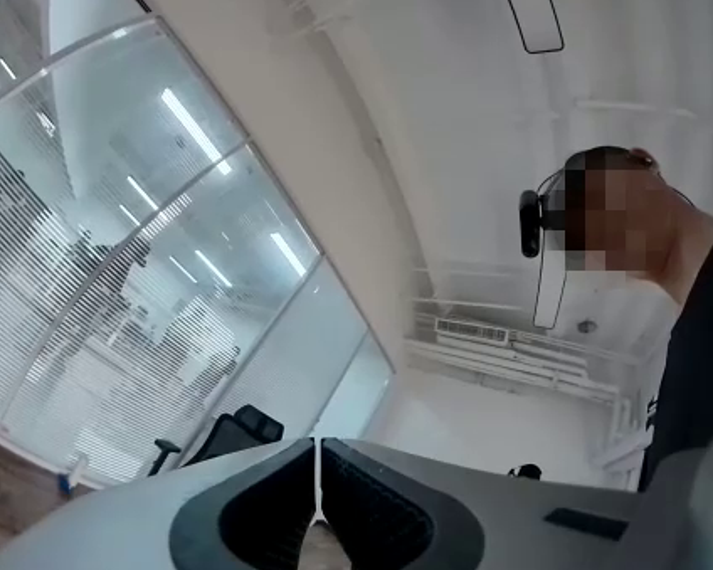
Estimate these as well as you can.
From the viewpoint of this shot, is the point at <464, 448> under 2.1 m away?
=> no
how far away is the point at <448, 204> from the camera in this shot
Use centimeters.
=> 243.7 cm
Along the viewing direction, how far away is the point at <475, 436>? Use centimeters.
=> 286.1 cm
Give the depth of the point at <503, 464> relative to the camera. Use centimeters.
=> 252.4 cm
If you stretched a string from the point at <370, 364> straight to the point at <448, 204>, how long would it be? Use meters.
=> 1.926 m
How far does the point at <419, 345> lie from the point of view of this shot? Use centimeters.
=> 349.2 cm
